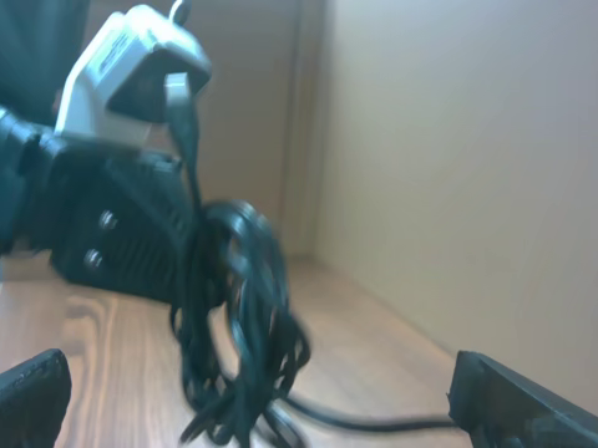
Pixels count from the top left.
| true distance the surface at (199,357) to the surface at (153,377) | 0.514 m |
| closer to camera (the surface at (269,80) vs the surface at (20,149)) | The surface at (20,149) |
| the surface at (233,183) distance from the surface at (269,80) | 0.272 m |
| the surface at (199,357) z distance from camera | 0.174 m |
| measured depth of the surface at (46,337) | 0.684 m |
